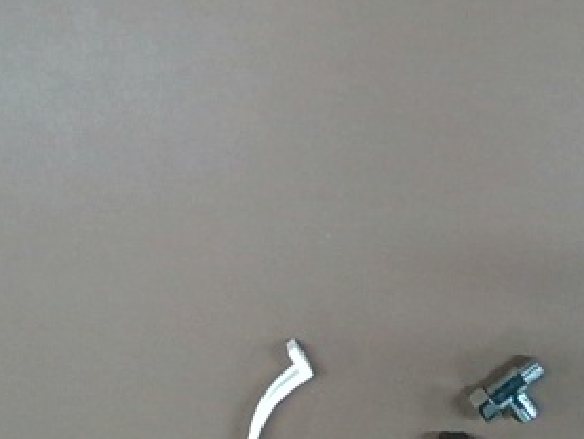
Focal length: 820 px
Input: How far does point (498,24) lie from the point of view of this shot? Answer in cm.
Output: 60.1
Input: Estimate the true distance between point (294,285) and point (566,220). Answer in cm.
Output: 21.3
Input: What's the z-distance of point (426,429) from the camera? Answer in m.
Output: 0.628
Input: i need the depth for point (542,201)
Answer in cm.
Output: 61.2
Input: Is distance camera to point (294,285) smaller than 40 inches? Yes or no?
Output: Yes.
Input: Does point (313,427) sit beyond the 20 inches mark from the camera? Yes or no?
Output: Yes.
